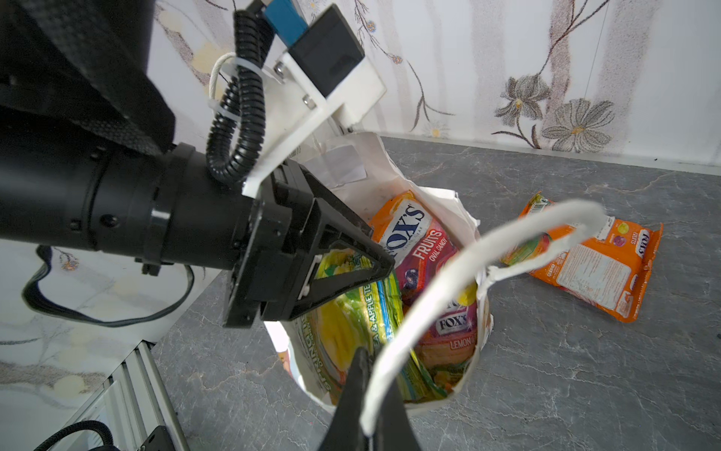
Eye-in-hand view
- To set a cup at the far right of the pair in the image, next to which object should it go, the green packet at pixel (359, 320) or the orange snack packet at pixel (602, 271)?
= the orange snack packet
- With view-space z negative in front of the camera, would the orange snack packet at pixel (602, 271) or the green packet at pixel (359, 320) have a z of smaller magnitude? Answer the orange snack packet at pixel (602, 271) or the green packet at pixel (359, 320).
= the green packet
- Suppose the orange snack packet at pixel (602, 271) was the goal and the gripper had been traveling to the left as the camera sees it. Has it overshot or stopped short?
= overshot
